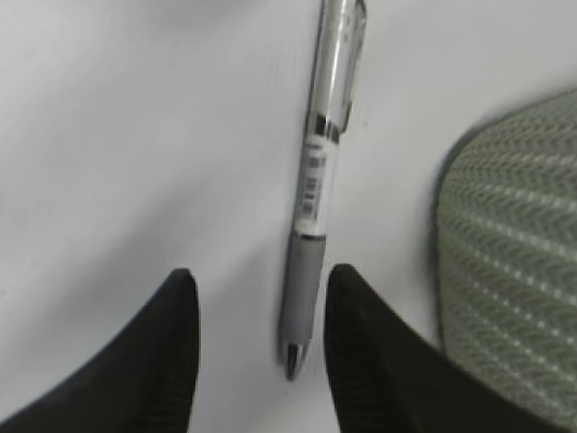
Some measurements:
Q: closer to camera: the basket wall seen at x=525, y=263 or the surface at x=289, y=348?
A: Closer: the basket wall seen at x=525, y=263
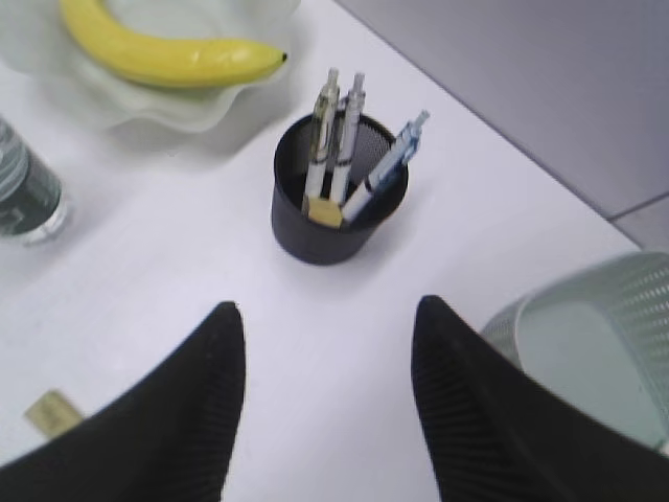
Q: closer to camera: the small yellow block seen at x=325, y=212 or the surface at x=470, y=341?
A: Closer: the surface at x=470, y=341
